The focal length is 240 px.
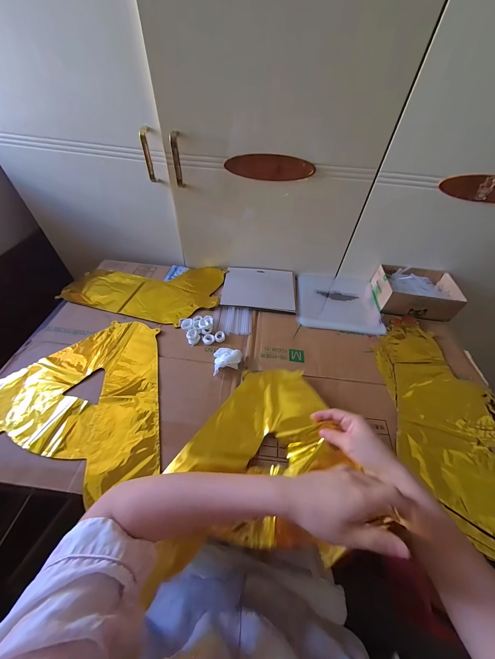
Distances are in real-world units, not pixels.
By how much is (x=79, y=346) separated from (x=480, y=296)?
112.1 centimetres

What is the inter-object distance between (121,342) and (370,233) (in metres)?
0.673

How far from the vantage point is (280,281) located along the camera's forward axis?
2.371 feet

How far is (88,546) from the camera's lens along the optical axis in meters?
0.230

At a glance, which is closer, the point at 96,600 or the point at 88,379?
the point at 96,600

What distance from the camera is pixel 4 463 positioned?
38.6 cm

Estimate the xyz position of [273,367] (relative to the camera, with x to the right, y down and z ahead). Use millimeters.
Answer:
(55, 81, 515)

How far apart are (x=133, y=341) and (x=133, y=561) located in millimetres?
386

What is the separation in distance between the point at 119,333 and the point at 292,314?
1.372ft

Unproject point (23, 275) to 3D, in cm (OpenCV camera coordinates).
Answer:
(-77.6, -18.9, 83.1)

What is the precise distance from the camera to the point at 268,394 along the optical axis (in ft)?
1.534

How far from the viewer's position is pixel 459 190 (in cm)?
51.2

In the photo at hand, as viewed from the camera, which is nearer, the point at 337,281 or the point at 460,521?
the point at 460,521

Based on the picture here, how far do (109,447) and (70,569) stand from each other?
0.690 feet

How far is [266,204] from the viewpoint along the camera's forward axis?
25.71 inches

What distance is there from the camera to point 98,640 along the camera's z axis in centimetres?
18.5

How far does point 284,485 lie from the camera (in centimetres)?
26.1

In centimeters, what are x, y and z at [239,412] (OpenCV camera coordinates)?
(-1.5, 15.5, 44.5)

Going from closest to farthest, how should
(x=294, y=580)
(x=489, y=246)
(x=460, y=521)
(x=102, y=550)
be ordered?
(x=102, y=550), (x=460, y=521), (x=294, y=580), (x=489, y=246)

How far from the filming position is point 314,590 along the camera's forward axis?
1.395 feet

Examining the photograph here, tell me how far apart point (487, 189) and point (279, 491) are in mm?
718

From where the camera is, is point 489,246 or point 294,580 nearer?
point 294,580

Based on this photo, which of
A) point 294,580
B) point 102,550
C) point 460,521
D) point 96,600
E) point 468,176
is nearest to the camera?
point 96,600
